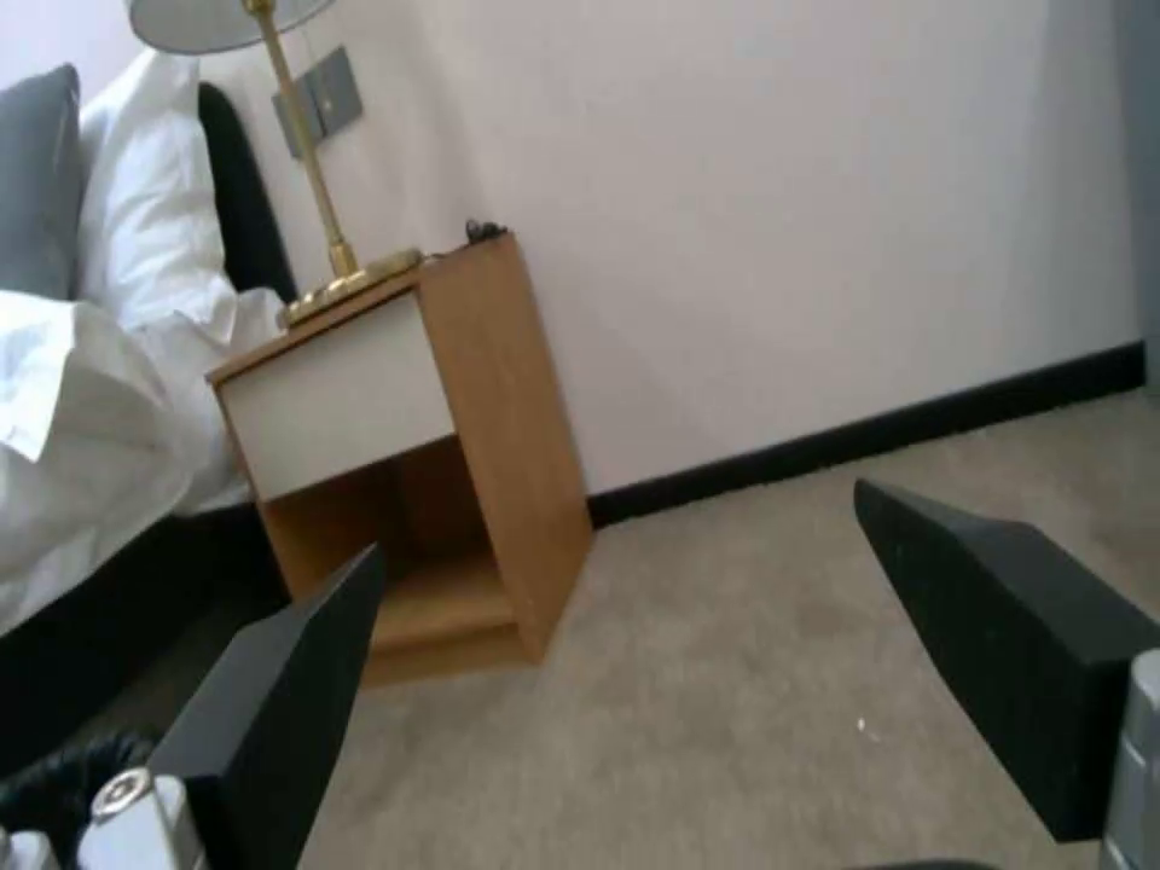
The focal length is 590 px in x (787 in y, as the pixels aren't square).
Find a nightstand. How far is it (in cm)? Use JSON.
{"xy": [400, 424], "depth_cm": 77.4}
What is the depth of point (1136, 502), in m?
0.63
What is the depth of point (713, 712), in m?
0.63
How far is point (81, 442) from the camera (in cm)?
70.2
